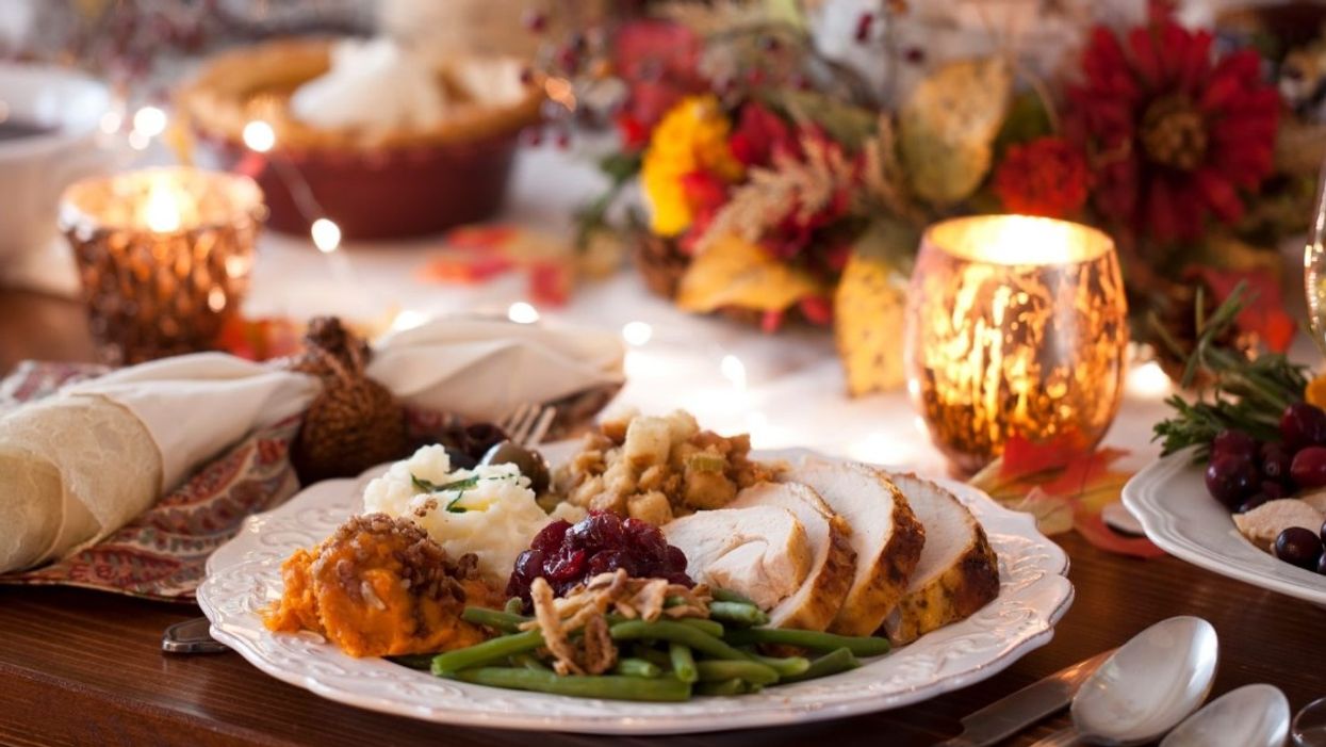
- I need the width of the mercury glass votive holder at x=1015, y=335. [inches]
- 3.3 in
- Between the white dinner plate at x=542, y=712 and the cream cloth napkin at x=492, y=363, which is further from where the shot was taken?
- the cream cloth napkin
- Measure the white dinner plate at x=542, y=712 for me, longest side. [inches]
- 10.1 in
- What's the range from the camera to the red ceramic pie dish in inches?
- 49.4 in
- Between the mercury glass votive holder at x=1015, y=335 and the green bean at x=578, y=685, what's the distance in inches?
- 10.1 in
